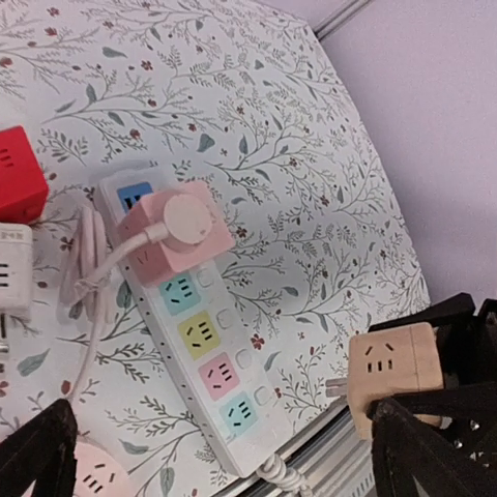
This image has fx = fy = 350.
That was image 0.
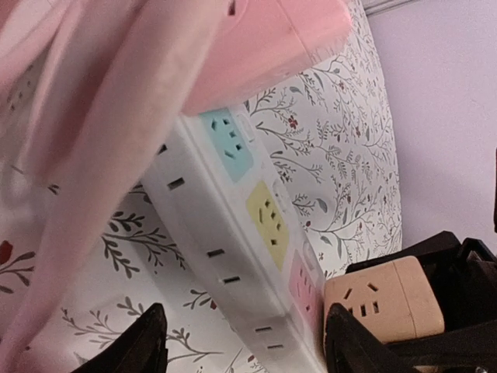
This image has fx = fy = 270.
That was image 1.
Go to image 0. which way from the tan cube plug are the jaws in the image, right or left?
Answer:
Left
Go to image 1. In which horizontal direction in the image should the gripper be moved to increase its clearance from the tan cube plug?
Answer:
Left
